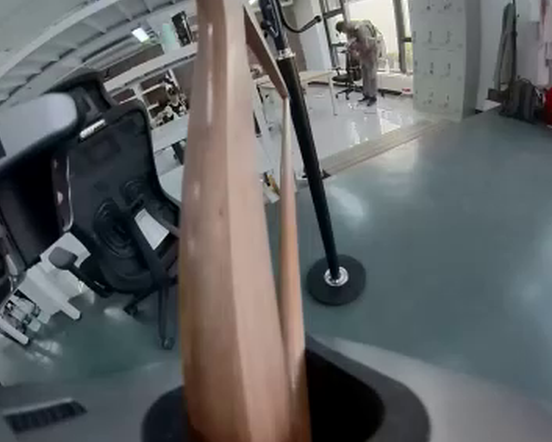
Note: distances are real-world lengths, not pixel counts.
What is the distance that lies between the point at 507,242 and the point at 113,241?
1899mm

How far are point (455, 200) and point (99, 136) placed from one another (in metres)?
1.880

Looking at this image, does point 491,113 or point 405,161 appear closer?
point 405,161

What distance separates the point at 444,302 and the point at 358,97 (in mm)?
4253

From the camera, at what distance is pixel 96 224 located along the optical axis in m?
0.784

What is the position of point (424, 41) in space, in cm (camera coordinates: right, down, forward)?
(200.3, -248.5, 242.6)

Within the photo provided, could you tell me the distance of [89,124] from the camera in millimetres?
588

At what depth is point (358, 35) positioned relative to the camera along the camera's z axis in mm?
3069

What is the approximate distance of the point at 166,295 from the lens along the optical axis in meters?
1.190

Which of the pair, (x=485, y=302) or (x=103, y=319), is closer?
(x=485, y=302)

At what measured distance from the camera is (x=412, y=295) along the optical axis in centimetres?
96.1

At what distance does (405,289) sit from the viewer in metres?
0.995

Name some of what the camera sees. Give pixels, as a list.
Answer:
- wooden hanger [232,263]

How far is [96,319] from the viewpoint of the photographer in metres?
1.380

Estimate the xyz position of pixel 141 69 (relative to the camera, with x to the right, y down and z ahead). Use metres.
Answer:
(-0.719, -0.799, 1.042)

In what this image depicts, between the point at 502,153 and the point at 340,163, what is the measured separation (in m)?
1.496

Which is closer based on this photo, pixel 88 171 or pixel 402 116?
pixel 88 171

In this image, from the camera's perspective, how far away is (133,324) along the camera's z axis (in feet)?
4.141
